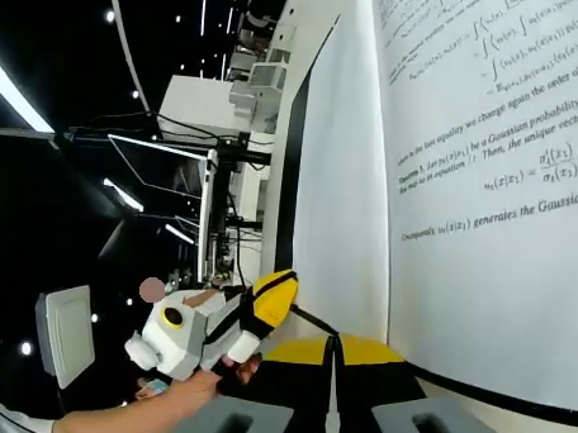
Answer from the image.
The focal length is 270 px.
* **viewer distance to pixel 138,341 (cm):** 22.4
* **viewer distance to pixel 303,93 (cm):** 36.2
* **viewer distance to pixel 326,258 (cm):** 17.1
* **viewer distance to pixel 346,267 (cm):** 13.5
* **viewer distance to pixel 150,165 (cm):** 60.2
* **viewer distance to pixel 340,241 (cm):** 14.9
